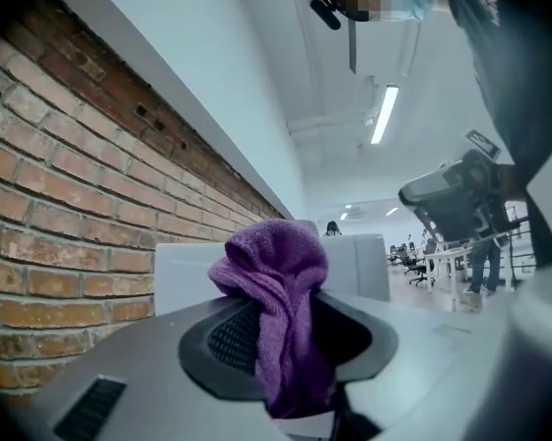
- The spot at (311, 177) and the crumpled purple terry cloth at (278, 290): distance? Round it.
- ~146 in
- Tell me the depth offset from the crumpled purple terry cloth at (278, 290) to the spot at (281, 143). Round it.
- ~56 in
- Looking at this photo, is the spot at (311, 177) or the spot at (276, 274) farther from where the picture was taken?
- The spot at (311, 177)
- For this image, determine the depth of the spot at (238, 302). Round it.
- ~3 in
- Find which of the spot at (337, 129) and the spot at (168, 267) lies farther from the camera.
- The spot at (337, 129)
